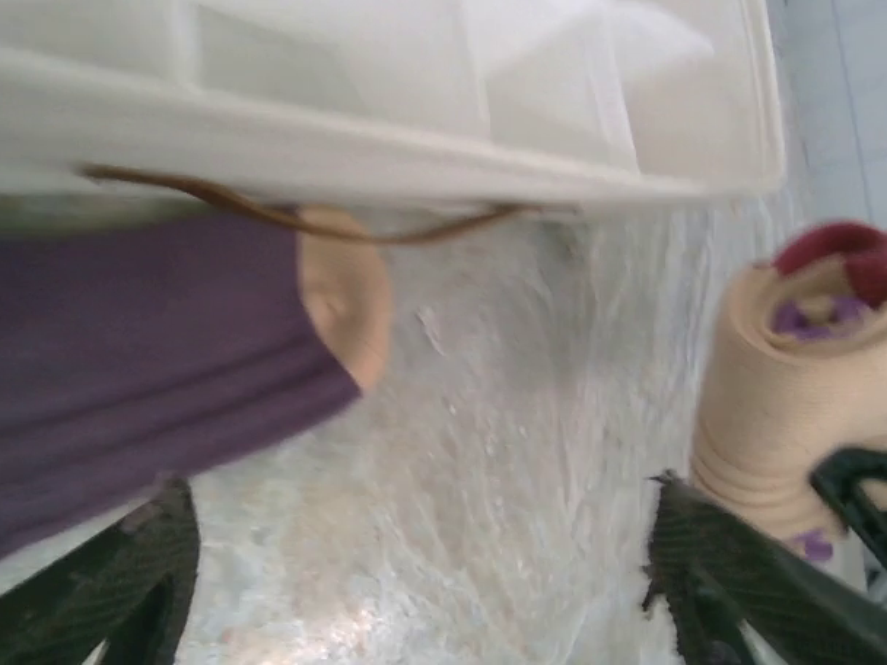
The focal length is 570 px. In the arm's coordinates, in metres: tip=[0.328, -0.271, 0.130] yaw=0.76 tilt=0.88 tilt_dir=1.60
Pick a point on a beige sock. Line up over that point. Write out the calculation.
Beige sock: pixel (785, 388)
Going straight down, the gripper lands at: (207, 457)
Error right in the picture ≈ 0.116 m
Error up in the picture ≈ 0.021 m
Picture right, in the arm's axes = (cos(yaw), sin(yaw)) = (cos(0.76), sin(0.76)) = (0.725, 0.689)
Picture up, in the arm's axes = (-sin(yaw), cos(yaw)) = (-0.689, 0.725)
Move = error right × picture right + error up × picture up = 0.116 × (0.725, 0.689) + 0.021 × (-0.689, 0.725) = (0.070, 0.095) m
New position = tip + move = (0.328, -0.271) + (0.070, 0.095) = (0.398, -0.176) m
Distance to move = √(0.070² + 0.095²) = 0.118 m
Lined up to begin with (within 0.02 m)? 0.118 ≥ 0.02, so no
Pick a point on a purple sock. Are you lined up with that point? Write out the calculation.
Purple sock: pixel (115, 350)
Going straight down, the gripper lands at: (207, 457)
Error right in the picture ≈ -0.028 m
Error up in the picture ≈ 0.033 m
Picture right, in the arm's axes = (cos(yaw), sin(yaw)) = (cos(0.76), sin(0.76)) = (0.725, 0.689)
Picture up, in the arm's axes = (-sin(yaw), cos(yaw)) = (-0.689, 0.725)
Move = error right × picture right + error up × picture up = -0.028 × (0.725, 0.689) + 0.033 × (-0.689, 0.725) = (-0.043, 0.005) m
New position = tip + move = (0.328, -0.271) + (-0.043, 0.005) = (0.285, -0.266) m
Distance to move = √((-0.043)² + 0.005²) = 0.043 m
Lined up (within 0.02 m)? 0.043 ≥ 0.02, so no
